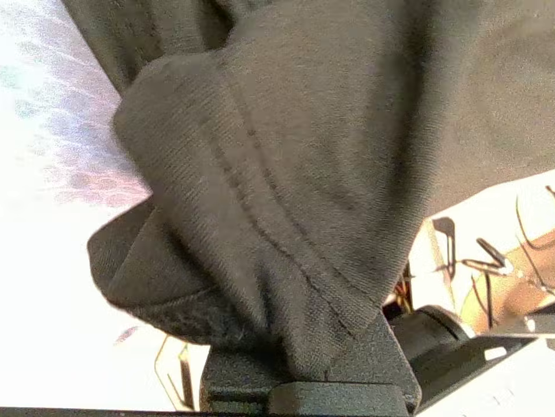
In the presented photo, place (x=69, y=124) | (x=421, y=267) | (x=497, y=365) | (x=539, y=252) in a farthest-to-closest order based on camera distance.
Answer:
(x=539, y=252) > (x=421, y=267) > (x=497, y=365) > (x=69, y=124)

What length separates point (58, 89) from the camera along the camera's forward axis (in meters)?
0.096

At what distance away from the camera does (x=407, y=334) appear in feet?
1.482

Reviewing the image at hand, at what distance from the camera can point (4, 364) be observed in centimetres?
14.2

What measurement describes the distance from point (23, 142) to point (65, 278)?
5.2 cm

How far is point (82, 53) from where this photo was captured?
95 mm

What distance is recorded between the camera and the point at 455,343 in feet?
1.360

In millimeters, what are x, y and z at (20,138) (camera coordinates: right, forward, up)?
(-70, 98, 19)

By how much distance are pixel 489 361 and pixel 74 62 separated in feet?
1.375

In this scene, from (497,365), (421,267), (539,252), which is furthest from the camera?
(539,252)

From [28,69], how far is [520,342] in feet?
1.477

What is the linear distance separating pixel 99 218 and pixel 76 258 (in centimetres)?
1.8

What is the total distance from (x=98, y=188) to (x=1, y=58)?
41mm

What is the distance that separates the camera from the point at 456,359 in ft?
1.259

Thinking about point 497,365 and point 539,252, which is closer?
point 497,365

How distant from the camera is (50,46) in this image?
3.60 inches

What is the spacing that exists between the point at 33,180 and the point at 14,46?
36mm

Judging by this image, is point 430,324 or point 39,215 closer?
point 39,215

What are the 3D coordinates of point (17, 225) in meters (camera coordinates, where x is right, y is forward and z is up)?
(-0.079, 0.110, -0.005)

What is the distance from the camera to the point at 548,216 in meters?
1.106

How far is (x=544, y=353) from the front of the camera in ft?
1.197

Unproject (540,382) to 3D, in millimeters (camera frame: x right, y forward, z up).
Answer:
(231, 341, -153)

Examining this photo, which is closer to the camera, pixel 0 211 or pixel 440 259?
pixel 0 211
